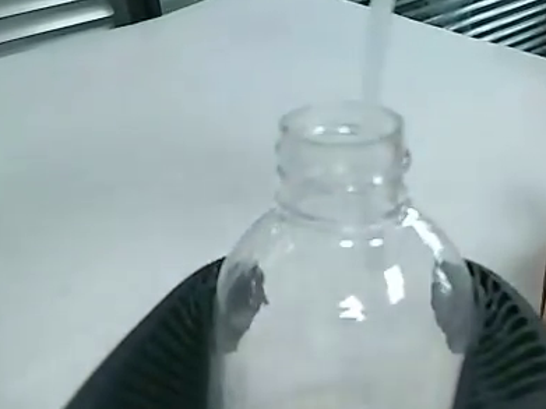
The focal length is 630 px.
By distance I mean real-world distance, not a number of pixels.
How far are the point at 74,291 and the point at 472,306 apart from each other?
0.798ft

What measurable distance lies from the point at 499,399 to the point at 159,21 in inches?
23.98

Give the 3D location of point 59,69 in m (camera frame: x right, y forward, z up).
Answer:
(-0.177, 0.551, 0.114)

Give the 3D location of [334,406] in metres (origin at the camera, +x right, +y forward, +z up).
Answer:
(0.010, 0.107, -0.034)

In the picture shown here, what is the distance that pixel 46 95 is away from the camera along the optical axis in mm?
506

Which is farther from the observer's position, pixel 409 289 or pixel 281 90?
pixel 281 90

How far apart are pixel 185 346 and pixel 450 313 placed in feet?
0.147

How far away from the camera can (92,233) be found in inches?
13.82

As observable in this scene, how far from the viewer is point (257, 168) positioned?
15.56 inches

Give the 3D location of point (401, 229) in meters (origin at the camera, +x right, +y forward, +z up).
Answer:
(0.022, 0.107, -0.004)

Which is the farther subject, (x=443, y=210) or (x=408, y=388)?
(x=443, y=210)

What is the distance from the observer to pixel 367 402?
0.106m

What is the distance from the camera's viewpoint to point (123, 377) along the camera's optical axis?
0.097 metres

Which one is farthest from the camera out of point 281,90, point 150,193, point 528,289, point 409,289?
point 281,90

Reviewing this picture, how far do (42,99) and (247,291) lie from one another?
435 mm

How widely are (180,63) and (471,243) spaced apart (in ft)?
1.053

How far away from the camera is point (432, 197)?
35.5 centimetres

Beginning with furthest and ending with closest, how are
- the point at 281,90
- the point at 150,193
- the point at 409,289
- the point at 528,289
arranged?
the point at 281,90, the point at 150,193, the point at 528,289, the point at 409,289

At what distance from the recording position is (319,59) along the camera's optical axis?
0.537 m

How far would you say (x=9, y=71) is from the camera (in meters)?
0.551

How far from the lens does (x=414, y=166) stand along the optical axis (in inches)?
15.12

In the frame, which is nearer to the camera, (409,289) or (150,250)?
(409,289)
